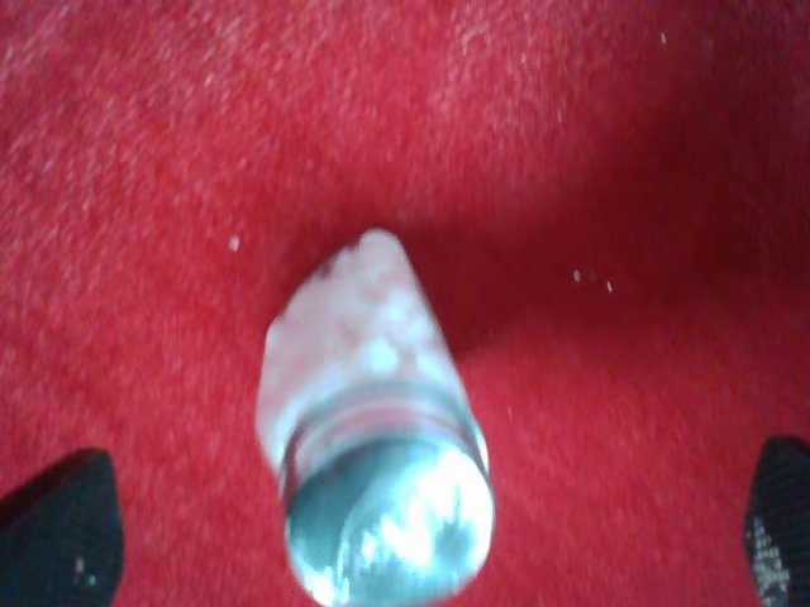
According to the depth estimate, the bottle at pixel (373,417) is 118 millimeters from the camera.
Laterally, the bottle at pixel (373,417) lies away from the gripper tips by 9 millimeters left.
